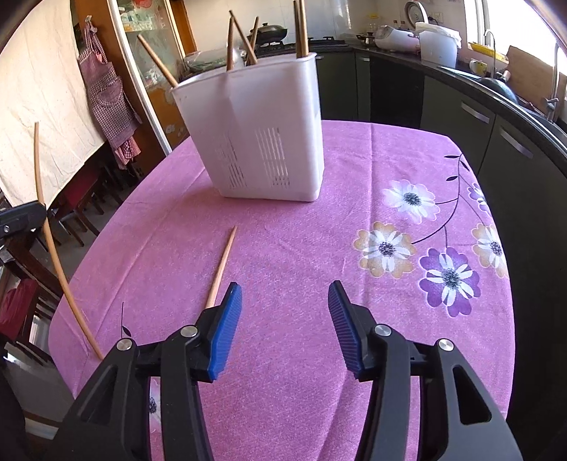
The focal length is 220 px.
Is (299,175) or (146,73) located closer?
(299,175)

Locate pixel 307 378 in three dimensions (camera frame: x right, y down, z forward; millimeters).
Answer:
(18, 108, 137)

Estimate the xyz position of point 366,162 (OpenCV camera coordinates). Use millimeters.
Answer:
(116, -95, 288)

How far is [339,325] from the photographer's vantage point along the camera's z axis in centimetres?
9.4

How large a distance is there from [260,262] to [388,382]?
0.562 feet

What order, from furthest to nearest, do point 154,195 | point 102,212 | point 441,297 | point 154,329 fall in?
point 102,212 > point 154,195 > point 154,329 > point 441,297

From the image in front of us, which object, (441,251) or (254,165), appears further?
(254,165)

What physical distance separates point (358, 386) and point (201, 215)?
0.832 feet

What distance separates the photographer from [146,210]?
31.1cm

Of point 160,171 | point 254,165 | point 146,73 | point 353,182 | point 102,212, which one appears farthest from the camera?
point 102,212

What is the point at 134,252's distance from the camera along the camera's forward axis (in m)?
0.26

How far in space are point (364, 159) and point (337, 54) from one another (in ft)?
4.90

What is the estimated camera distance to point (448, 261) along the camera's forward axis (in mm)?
172

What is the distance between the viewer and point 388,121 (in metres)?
1.10

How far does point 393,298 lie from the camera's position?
6.49 inches

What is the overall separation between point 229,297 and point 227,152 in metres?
0.17

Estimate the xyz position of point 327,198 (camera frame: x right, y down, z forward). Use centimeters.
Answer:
(5.1, -3.7, 25.5)

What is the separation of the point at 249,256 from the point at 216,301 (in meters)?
0.06

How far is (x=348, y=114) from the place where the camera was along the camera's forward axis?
1.59 meters

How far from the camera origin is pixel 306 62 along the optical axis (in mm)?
136

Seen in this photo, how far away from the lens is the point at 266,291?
192mm

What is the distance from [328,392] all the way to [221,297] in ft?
0.41

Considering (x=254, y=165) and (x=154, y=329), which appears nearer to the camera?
(x=154, y=329)
